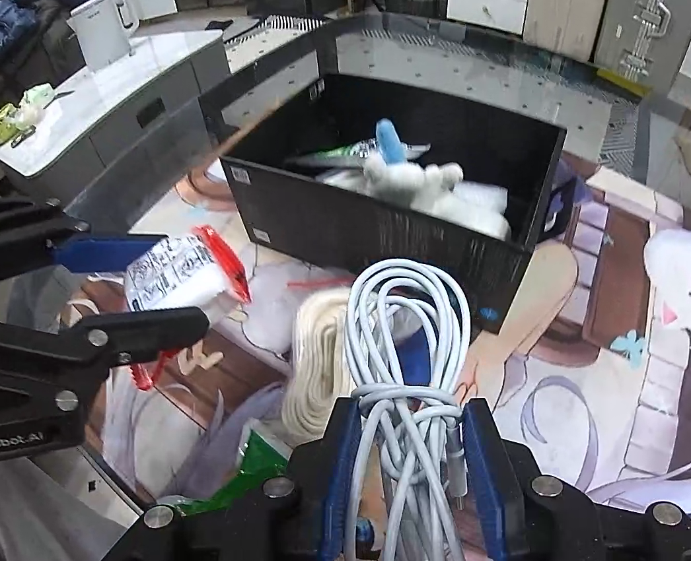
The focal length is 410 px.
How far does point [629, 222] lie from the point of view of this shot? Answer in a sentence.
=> Point [629, 222] is at a depth of 25.8 centimeters.
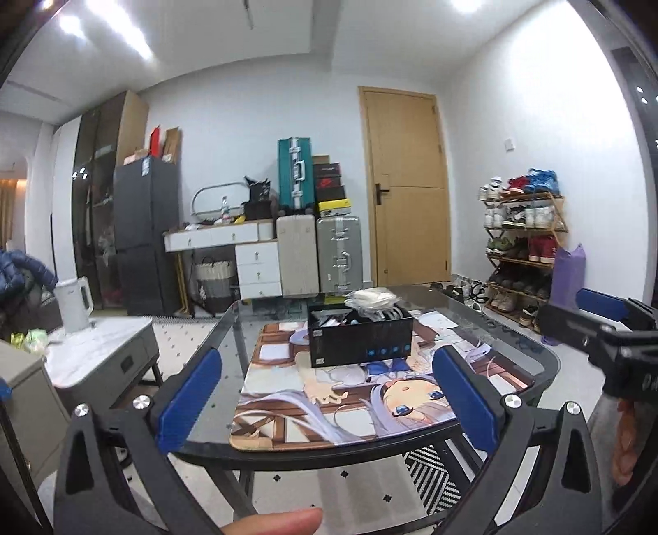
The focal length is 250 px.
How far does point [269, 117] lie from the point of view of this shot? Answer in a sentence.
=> Point [269, 117] is at a depth of 213.2 centimeters.
